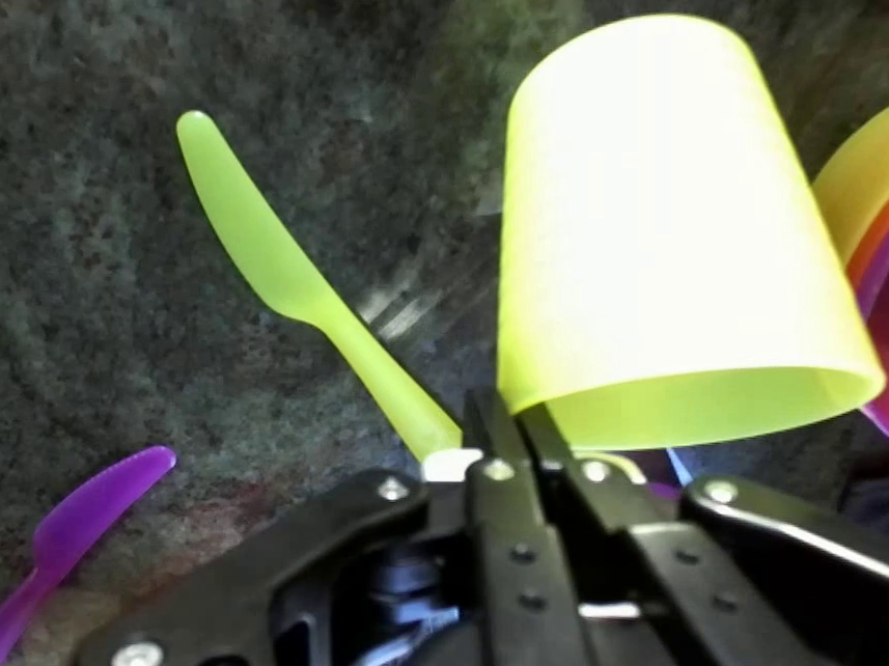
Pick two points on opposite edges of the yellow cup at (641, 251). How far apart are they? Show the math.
True size ~ 10.1 cm
Edges: (562, 46), (715, 442)
Size in the image = sqrt((715 - 562)**2 + (442 - 46)**2) = 425 px
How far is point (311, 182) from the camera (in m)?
0.245
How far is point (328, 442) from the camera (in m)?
0.299
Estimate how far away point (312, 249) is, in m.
0.257
